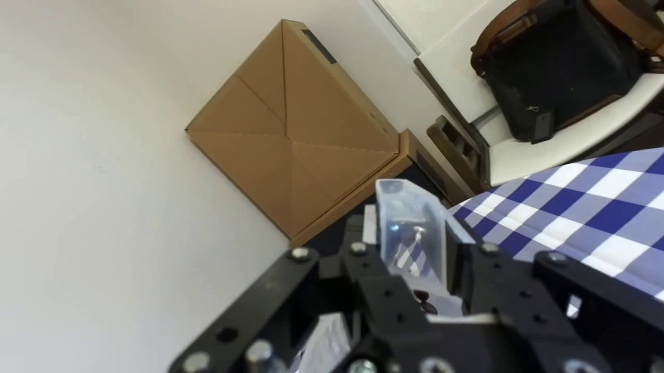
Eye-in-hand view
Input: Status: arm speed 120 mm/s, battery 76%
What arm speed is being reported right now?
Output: The reported arm speed is 120 mm/s.
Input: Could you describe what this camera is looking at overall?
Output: The view is tilted, with a pale wall on the left and brown cardboard boxes stacked near the middle. On the right, a dark bag with brown straps rests on a white chair beside a blue and white checkered cloth. Black gripper parts fill the bottom of the frame, with a clear, plastic-looking object between them.
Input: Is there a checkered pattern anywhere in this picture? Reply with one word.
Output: Yes
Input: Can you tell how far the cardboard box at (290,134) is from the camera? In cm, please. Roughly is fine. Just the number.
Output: 127
